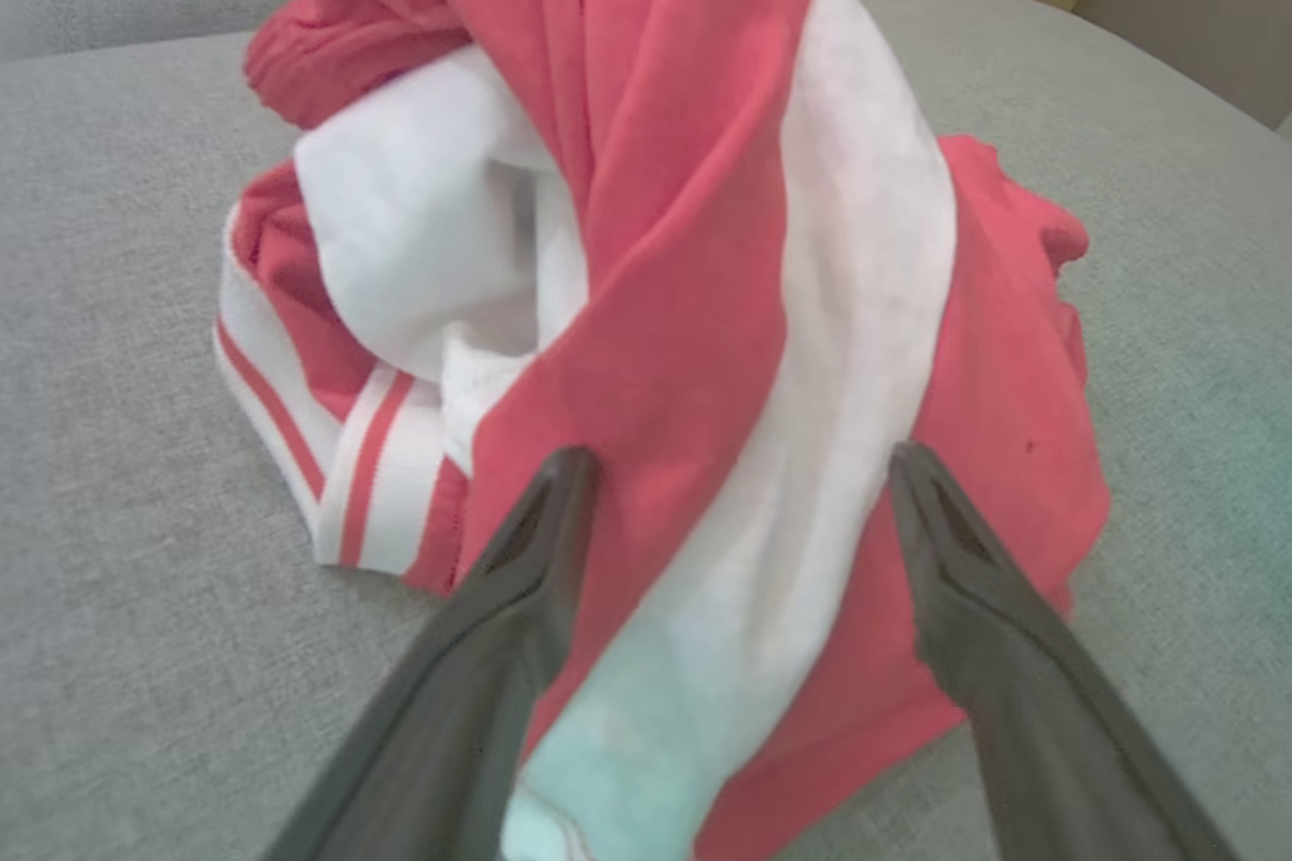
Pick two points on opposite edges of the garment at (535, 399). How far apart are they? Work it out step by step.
True size ≈ 13.7 cm
Opposite edges: (319, 560), (920, 114)
Size in pixels = sqrt((920 - 319)^2 + (560 - 114)^2) = 748 px
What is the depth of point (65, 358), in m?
0.164
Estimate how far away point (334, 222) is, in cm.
12.5
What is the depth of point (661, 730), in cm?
10.2
